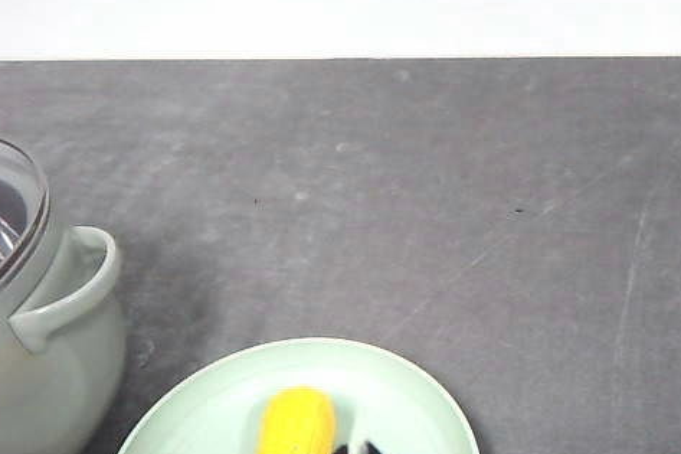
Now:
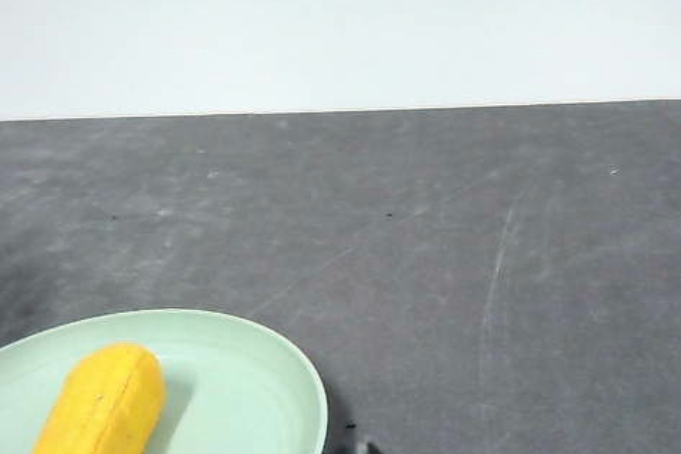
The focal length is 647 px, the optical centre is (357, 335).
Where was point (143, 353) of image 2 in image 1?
[320, 399]
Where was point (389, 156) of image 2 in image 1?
[516, 128]
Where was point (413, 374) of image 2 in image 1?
[549, 413]
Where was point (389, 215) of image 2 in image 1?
[519, 211]
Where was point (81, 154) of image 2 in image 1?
[211, 113]
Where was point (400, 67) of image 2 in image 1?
[531, 13]
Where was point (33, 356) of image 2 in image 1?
[221, 379]
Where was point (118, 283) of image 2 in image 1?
[272, 284]
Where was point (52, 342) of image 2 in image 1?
[235, 365]
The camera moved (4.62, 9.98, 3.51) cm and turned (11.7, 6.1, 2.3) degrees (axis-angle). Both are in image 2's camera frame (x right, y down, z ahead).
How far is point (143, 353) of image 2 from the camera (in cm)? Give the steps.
Match in image 1: (320, 399)
Lens distortion: small
Without the rotation = (320, 399) rotated by (-11.7, -6.1, -2.3) degrees = (252, 542)
Parallax in y = 542 - 353 = 189 px
Pixels from centre = 542 - 335 = 207 px
Depth = (focal length * move down - pixels from centre * move ahead) / parallax = (647 * 9.98 - 207 * 3.51) / 189 = (6457.06 - 726.57) / 189 = 5730.49 / 189 = 30.3 cm
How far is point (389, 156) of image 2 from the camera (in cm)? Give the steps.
Match in image 1: (516, 128)
Lens distortion: small
Without the rotation = (516, 128) rotated by (-11.7, -6.1, -2.3) degrees = (434, 265)
Parallax in y = 265 - 156 = 109 px
Pixels from centre = 265 - 335 = -70 px
Depth = (focal length * move down - pixels from centre * move ahead) / parallax = (647 * 9.98 - (-70) * 3.51) / 109 = (6457.06 - (-245.7)) / 109 = 6702.76 / 109 = 61.5 cm
